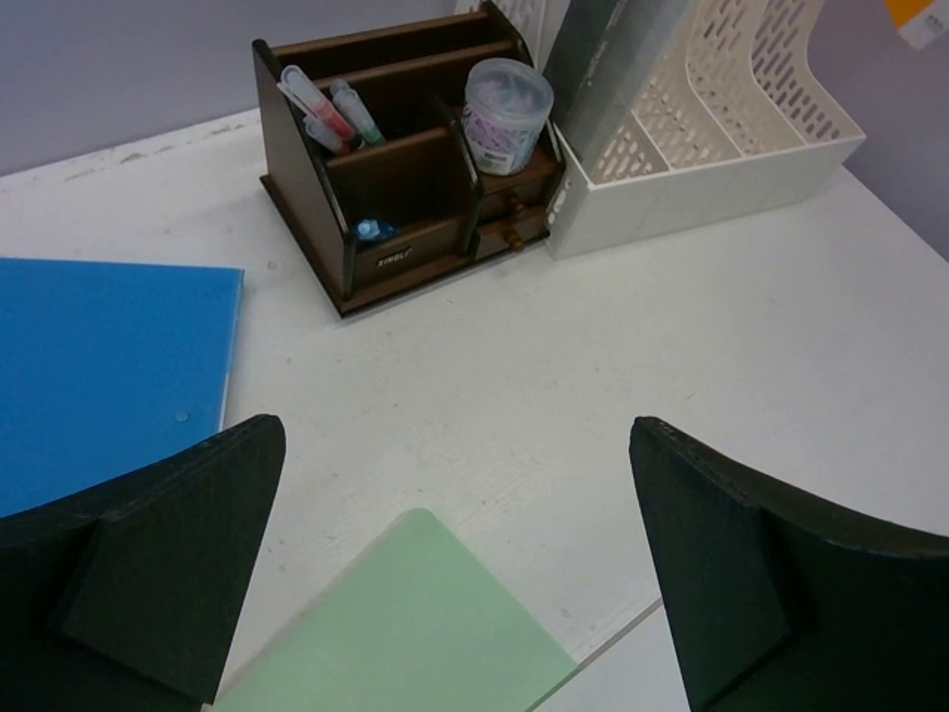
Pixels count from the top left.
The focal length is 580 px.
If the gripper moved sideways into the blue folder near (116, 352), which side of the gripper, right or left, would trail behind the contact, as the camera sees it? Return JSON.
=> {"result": "right"}
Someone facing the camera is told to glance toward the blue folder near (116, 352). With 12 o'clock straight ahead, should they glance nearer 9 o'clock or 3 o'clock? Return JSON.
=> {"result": "3 o'clock"}
